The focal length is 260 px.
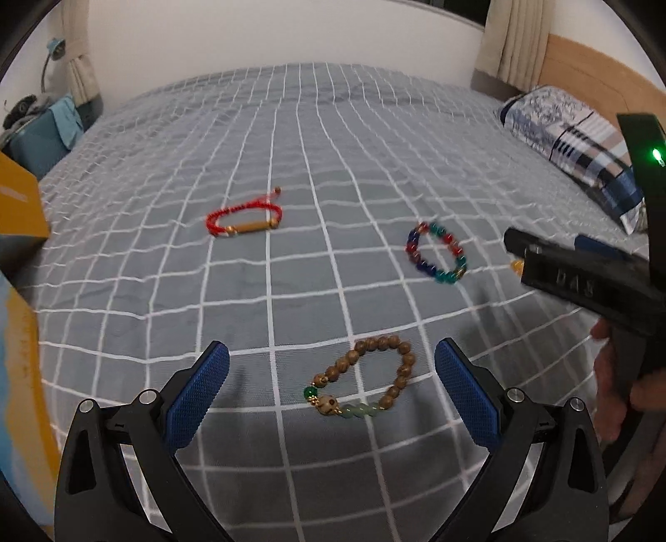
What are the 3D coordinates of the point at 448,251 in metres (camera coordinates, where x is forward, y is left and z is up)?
(0.221, -0.109, 0.021)

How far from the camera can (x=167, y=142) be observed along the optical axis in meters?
0.41

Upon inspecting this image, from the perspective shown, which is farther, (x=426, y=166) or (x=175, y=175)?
(x=426, y=166)

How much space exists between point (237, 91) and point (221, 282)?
0.75 metres

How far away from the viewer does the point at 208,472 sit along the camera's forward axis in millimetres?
98

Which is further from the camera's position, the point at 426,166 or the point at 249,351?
the point at 426,166

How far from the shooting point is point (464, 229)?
0.790 ft

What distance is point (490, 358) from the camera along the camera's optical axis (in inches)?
6.01

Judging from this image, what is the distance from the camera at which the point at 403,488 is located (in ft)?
0.33

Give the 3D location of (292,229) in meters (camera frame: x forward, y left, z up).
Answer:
(0.221, 0.034, 0.039)

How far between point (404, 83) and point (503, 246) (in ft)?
2.65

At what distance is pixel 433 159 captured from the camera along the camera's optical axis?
0.38 m

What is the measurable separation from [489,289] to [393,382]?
0.408 ft

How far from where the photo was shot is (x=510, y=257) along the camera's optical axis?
223mm

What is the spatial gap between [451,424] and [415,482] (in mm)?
42

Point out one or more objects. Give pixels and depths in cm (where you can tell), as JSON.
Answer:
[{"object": "brown wooden-bead bracelet", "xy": [364, 382]}, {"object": "orange box", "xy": [19, 209]}, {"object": "red cord bracelet", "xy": [244, 217]}, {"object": "grey checked bedspread", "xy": [291, 146], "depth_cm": 36.6}]

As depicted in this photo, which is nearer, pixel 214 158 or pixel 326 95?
pixel 214 158

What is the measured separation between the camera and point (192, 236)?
0.697ft
